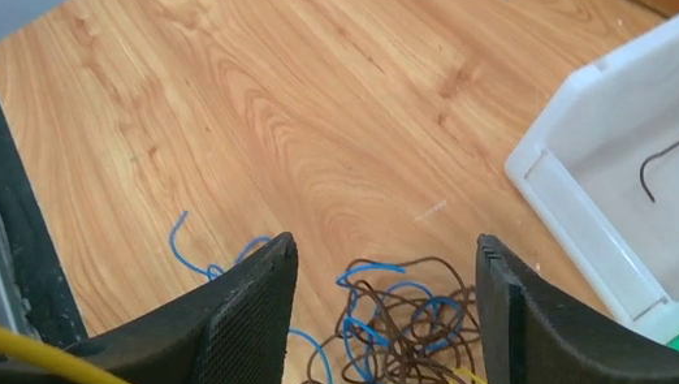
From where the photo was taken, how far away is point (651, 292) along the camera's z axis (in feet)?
0.772

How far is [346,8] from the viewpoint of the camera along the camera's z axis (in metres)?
0.432

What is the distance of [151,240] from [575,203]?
268 mm

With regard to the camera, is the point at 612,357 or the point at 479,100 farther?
the point at 479,100

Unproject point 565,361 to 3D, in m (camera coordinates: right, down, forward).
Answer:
(0.027, 0.021, 0.066)

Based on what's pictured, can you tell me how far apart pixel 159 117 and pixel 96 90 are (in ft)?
0.236

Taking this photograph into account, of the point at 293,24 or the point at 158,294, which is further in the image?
the point at 293,24

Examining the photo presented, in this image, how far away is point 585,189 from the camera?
0.309 meters

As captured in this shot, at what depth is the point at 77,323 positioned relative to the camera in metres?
0.384

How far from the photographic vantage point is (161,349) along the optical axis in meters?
0.076

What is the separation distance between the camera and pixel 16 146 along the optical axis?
0.474m

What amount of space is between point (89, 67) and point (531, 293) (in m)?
0.469

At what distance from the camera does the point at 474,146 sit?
345 millimetres

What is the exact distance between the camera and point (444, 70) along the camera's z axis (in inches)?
14.90

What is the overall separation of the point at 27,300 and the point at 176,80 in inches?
7.33

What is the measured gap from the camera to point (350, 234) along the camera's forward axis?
34.3 centimetres

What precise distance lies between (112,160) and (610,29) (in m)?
0.364

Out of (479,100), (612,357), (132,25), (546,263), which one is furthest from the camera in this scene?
(132,25)

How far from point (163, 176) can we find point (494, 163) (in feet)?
0.750

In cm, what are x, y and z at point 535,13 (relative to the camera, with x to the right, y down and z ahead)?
(13.9, -12.6, 37.9)

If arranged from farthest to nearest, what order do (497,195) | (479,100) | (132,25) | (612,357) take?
(132,25), (479,100), (497,195), (612,357)

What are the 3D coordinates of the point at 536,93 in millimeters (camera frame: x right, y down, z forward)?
(128, -64, 350)

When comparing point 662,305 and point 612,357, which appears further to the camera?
point 662,305
